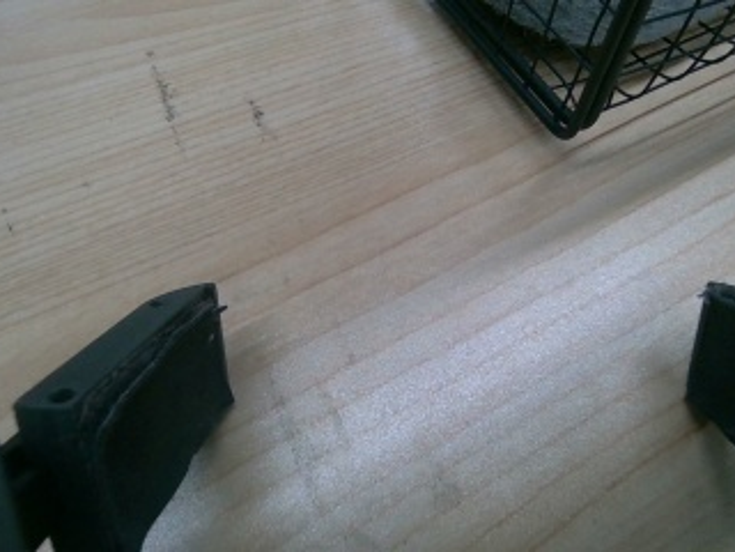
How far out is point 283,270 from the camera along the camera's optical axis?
4.37 inches

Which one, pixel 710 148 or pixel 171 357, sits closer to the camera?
pixel 171 357

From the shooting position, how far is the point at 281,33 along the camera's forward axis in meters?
0.147

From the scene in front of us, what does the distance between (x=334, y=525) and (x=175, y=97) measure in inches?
4.47

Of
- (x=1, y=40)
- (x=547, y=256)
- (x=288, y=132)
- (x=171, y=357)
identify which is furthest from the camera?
(x=1, y=40)

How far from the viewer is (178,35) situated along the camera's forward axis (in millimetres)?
149

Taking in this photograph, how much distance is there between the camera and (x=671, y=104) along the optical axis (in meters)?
0.126

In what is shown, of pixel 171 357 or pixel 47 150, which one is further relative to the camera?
pixel 47 150

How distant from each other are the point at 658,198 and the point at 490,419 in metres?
0.067

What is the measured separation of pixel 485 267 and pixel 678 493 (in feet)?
0.181

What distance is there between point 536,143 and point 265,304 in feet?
0.251

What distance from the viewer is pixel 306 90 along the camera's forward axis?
136mm

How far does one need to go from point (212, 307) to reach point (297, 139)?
6.1cm

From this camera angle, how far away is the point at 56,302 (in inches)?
4.36

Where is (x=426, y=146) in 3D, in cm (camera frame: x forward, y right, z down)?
(12.4, 1.5, -3.3)

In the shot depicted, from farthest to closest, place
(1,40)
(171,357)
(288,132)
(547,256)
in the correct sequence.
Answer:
(1,40) → (288,132) → (547,256) → (171,357)

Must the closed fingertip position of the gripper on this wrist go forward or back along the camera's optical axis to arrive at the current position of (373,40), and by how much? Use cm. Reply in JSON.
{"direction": "forward", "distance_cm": 3.1}

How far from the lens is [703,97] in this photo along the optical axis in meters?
0.126

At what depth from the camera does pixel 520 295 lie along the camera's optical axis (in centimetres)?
10.4

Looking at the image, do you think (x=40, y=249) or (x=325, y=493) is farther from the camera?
(x=40, y=249)

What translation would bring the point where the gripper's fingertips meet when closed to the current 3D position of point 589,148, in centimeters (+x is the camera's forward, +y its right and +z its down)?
(0.8, 3.8, -3.9)

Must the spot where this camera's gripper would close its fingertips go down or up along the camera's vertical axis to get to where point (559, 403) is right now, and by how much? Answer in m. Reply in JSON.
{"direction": "down", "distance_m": 0.017}

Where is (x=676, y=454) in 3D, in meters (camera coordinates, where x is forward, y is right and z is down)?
(0.087, 0.057, 0.033)

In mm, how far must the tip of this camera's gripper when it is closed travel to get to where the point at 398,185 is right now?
32

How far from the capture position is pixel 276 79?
0.138 m

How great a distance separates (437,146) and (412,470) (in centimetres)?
7.7

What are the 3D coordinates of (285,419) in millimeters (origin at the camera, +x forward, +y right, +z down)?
(96, -15, 27)
